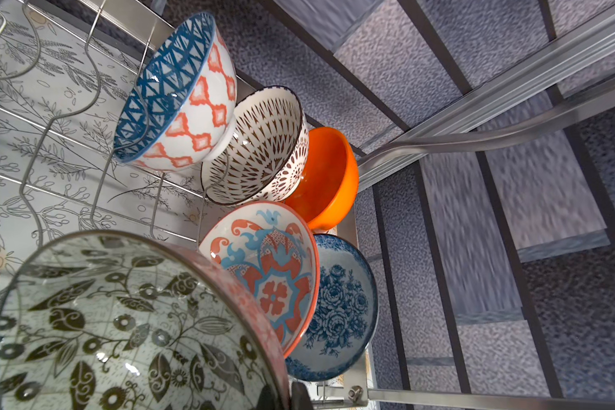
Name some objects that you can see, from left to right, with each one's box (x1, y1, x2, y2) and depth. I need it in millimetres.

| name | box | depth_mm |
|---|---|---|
| blue and red patterned bowl | [114, 12, 237, 171] | 167 |
| blue and red patterned bowl | [199, 201, 320, 357] | 229 |
| orange bowl | [283, 127, 359, 231] | 266 |
| blue floral bowl | [286, 234, 378, 381] | 264 |

